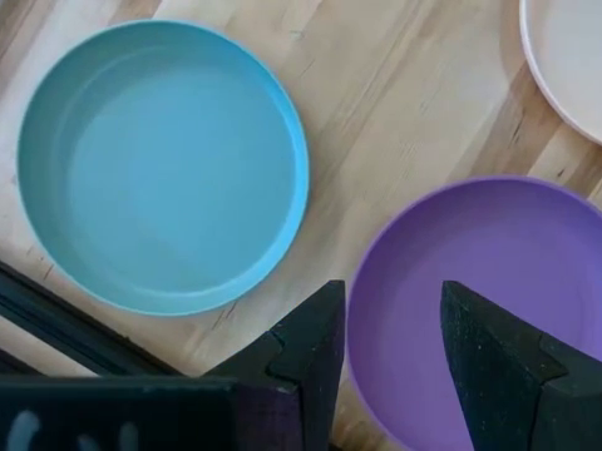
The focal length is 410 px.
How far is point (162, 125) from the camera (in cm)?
26.9
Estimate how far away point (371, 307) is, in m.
0.27
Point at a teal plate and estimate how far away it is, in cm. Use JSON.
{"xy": [163, 163], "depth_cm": 27.1}
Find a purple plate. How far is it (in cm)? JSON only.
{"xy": [508, 295], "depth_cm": 27.9}
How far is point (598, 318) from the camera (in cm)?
27.5
